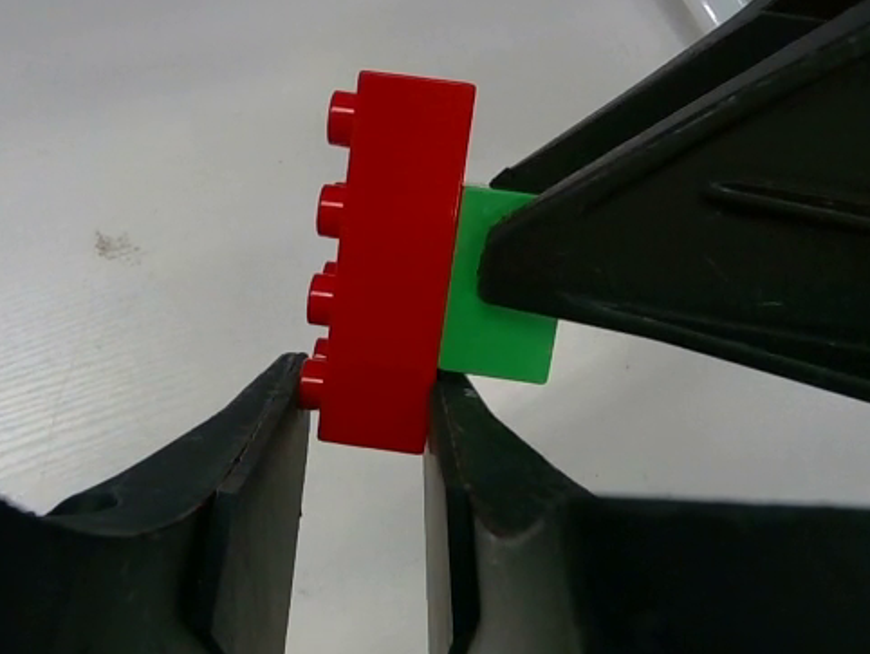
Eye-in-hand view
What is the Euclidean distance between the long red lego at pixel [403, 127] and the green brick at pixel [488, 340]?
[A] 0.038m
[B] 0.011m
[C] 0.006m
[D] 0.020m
[A]
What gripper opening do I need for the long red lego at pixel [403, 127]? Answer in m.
0.019m.
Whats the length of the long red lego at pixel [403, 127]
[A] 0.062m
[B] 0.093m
[A]
